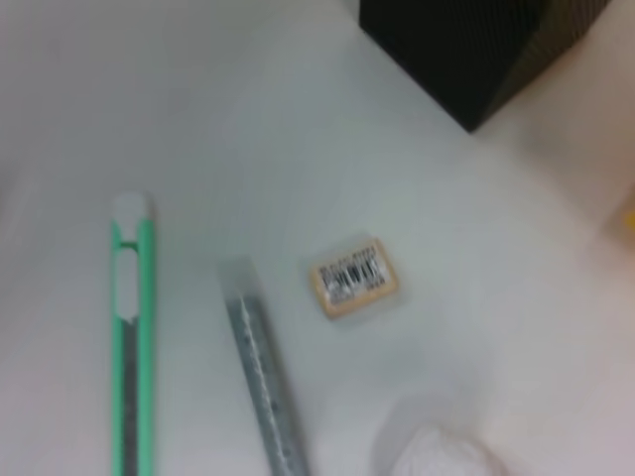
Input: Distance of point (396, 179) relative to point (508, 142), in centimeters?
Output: 5.0
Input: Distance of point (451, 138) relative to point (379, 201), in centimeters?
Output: 4.2
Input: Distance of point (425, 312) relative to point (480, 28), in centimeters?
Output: 10.9
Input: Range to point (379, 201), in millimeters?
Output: 253
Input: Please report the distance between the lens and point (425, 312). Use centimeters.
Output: 24.2
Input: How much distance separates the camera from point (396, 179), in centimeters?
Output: 25.4
